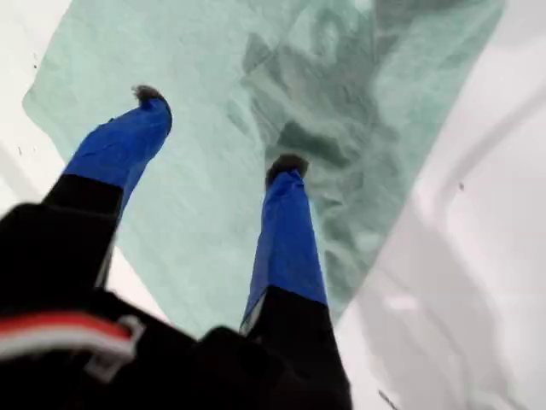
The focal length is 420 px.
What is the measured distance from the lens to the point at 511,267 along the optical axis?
0.715ft

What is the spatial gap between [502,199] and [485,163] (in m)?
0.02

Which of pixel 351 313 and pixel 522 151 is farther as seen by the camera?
pixel 351 313

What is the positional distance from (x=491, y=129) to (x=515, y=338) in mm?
119

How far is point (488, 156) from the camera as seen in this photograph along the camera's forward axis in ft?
0.66

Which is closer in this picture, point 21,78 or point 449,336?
point 449,336

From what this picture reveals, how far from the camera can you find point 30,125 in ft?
1.28

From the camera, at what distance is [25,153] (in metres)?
0.41

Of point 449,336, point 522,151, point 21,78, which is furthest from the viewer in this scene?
point 21,78

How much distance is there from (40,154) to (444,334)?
374 mm

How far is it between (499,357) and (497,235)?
0.08 m

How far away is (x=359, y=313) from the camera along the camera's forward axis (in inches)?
11.24

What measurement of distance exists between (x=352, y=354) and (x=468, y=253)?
0.11 metres

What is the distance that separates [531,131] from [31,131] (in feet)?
1.30

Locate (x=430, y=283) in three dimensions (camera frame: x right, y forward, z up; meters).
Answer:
(0.096, 0.252, -0.047)

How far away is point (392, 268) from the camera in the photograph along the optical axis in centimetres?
26.1

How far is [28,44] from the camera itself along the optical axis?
35.2 centimetres

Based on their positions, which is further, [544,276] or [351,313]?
[351,313]

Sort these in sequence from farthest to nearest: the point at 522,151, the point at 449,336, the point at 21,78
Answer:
the point at 21,78, the point at 449,336, the point at 522,151

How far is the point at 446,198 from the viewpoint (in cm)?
22.3

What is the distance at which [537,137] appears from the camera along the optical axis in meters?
0.18

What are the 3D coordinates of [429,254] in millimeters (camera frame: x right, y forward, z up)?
(93, 245, -29)

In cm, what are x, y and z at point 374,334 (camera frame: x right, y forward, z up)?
(7.0, 28.3, -8.7)
